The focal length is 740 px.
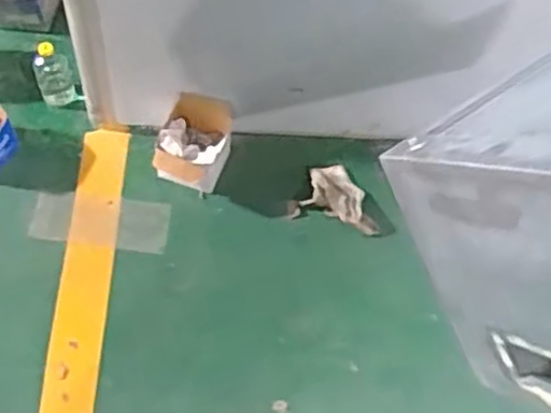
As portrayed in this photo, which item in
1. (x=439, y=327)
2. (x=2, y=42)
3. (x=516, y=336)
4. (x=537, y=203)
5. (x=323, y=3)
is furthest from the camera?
(x=2, y=42)

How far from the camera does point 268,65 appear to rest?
58.79 inches

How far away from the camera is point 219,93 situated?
154.9 centimetres

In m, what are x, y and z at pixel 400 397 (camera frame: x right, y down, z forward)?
(0.233, 0.361, 1.453)

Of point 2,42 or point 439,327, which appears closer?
point 439,327

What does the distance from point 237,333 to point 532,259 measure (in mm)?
938

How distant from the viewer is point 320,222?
1.608 m

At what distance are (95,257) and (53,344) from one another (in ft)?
0.653

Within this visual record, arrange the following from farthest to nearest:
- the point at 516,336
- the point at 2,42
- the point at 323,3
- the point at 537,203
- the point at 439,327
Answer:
1. the point at 2,42
2. the point at 439,327
3. the point at 323,3
4. the point at 516,336
5. the point at 537,203

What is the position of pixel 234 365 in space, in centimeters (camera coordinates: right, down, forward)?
(-8.5, 32.2, 151.1)

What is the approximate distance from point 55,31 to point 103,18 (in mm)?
458

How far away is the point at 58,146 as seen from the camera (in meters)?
1.626

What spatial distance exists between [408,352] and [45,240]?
76.9 cm

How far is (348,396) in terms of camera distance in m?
1.464

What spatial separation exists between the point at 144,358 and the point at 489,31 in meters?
0.918

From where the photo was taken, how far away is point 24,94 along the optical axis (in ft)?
5.604

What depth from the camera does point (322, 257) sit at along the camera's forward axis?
62.59 inches

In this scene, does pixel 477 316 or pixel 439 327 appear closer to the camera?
pixel 477 316

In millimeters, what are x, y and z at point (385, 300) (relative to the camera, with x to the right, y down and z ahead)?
(218, 190, 1543)

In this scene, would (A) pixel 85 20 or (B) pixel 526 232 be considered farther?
(A) pixel 85 20

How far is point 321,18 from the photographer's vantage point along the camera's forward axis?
4.604ft

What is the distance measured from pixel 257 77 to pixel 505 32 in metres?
0.464

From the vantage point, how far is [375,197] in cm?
162.5
